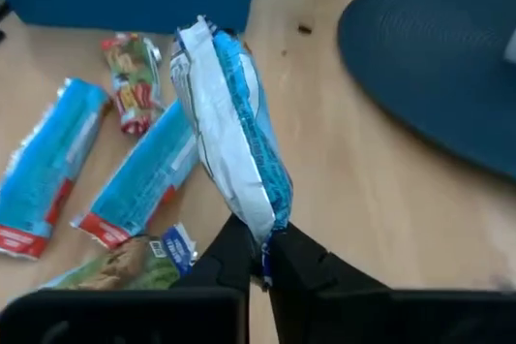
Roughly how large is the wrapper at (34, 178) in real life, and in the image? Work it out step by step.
True span: about 12.5 cm
Edge pixels: (1, 251), (80, 80)
Span in the image = sqrt((80 - 1)^2 + (251 - 80)^2) = 188 px
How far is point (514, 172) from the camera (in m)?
0.194
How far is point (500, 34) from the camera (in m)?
0.307
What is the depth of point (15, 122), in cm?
23.9
